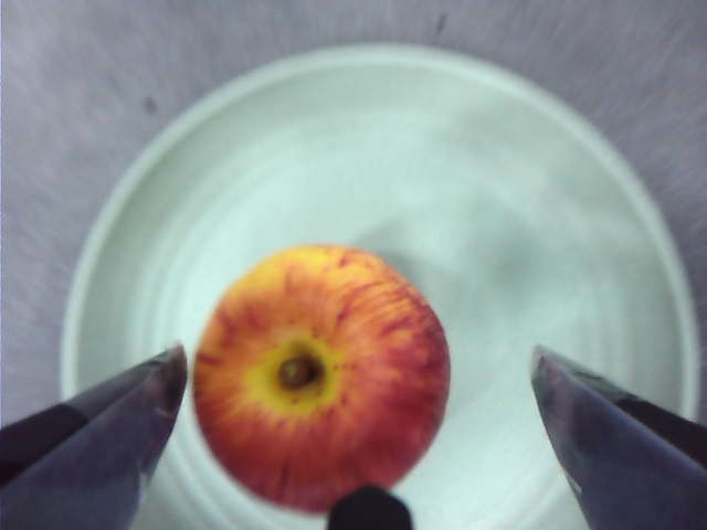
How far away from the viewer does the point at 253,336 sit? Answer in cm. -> about 12.5 centimetres
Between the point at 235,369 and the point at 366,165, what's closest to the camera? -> the point at 235,369
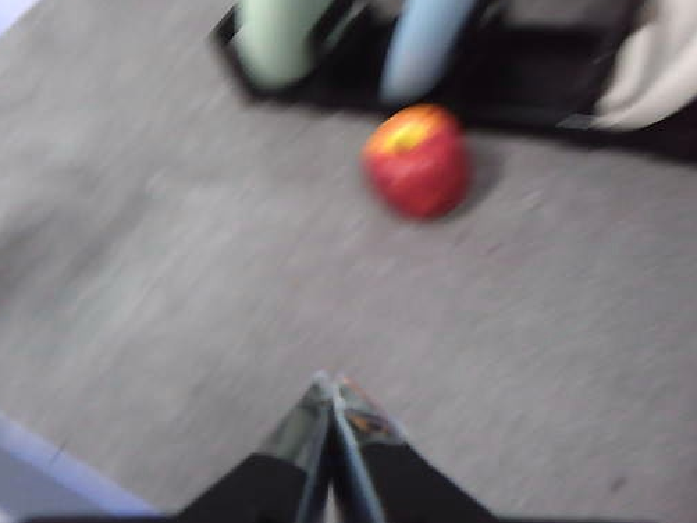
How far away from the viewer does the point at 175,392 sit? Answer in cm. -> about 42.7 centimetres
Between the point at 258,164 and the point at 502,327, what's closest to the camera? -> the point at 502,327
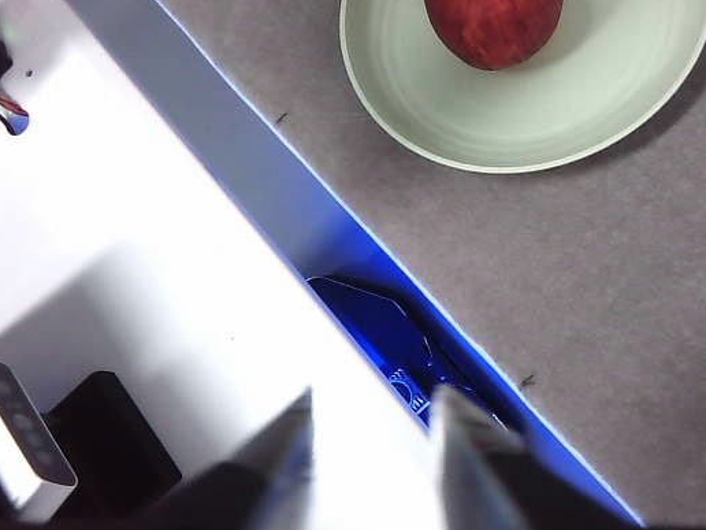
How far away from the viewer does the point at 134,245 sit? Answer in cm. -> about 40.7 centimetres
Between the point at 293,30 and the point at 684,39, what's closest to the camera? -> the point at 684,39
